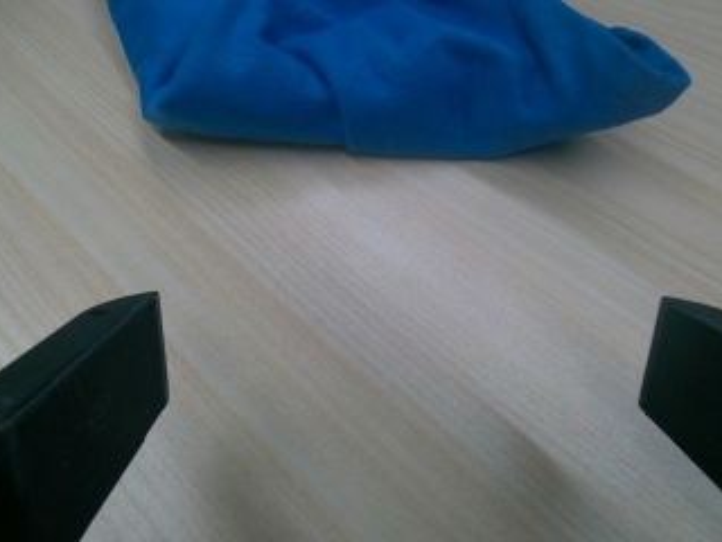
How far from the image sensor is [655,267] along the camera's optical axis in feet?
0.46

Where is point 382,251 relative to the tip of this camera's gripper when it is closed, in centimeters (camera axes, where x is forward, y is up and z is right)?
(2.7, 1.2, -0.1)

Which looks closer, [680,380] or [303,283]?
[680,380]

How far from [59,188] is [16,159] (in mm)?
22

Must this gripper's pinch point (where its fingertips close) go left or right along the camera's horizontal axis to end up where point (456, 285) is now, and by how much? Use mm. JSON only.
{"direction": "right", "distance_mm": 19}

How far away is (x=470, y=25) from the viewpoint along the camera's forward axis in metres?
0.15

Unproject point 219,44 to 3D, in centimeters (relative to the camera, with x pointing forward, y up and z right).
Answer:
(13.9, 6.5, -4.0)

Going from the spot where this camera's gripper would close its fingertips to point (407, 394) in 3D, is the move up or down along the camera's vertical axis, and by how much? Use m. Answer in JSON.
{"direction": "down", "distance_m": 0.023}

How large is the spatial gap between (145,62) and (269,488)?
0.14 m

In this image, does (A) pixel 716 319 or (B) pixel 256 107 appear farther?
(B) pixel 256 107

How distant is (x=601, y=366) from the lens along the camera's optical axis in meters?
0.12

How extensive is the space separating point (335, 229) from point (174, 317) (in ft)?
0.17

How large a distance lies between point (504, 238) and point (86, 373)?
0.374ft

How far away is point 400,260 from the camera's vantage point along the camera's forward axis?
0.454 ft

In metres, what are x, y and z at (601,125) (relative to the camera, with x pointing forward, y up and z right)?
(0.143, 0.042, 0.070)

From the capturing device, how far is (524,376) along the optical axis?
0.12 meters

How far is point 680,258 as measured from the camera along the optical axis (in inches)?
5.56

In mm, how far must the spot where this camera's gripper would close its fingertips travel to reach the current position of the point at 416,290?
22

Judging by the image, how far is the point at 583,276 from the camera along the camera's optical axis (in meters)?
0.14

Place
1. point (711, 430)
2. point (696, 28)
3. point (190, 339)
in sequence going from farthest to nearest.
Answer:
1. point (696, 28)
2. point (190, 339)
3. point (711, 430)

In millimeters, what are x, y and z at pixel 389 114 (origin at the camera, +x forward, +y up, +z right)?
(147, 47, 8)

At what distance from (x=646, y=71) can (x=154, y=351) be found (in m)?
0.14

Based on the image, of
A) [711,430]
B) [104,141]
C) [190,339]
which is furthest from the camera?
[104,141]

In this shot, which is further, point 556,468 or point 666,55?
point 666,55

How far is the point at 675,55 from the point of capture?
0.19m

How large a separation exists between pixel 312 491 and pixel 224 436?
2.4cm

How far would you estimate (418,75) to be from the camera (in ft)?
0.47
